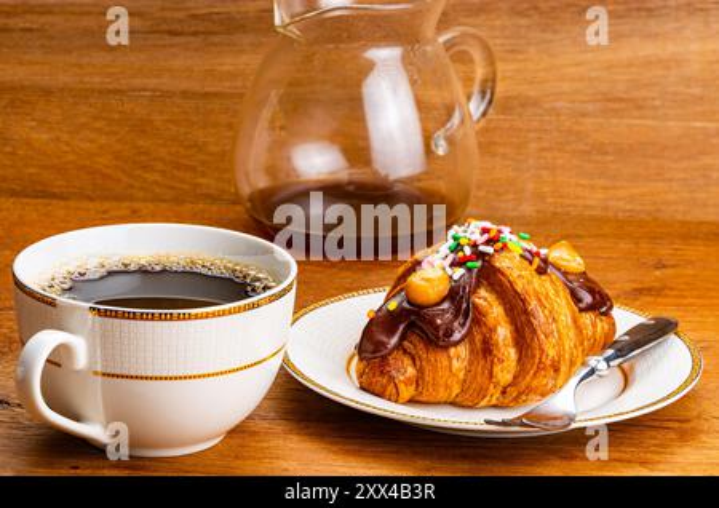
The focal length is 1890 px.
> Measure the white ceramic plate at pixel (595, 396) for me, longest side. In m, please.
About 0.155 m.
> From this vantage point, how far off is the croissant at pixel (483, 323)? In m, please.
About 0.715 m.
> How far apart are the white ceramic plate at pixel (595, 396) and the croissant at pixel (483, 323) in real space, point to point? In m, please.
About 0.052 m.
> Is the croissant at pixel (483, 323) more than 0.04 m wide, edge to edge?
Yes.
